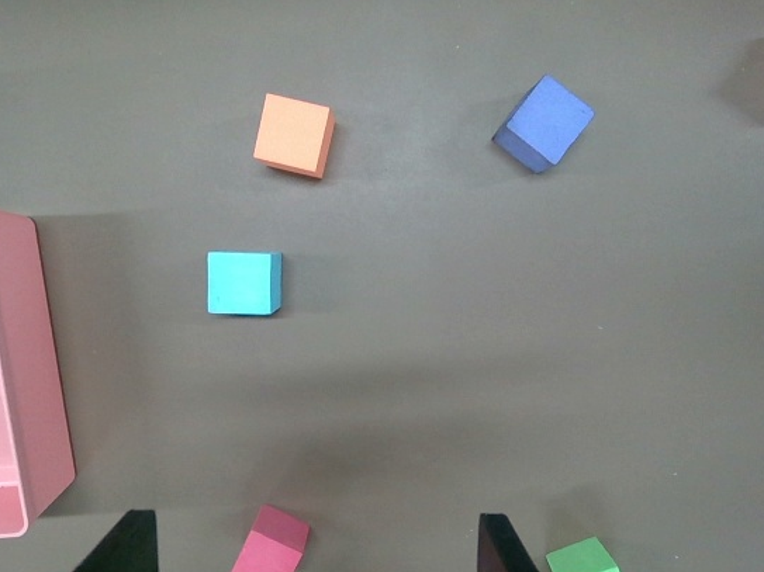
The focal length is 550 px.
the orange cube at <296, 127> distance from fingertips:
41.7 centimeters.
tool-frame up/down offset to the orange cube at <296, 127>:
21.0 centimeters up.
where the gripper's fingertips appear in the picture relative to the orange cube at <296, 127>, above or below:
Below.
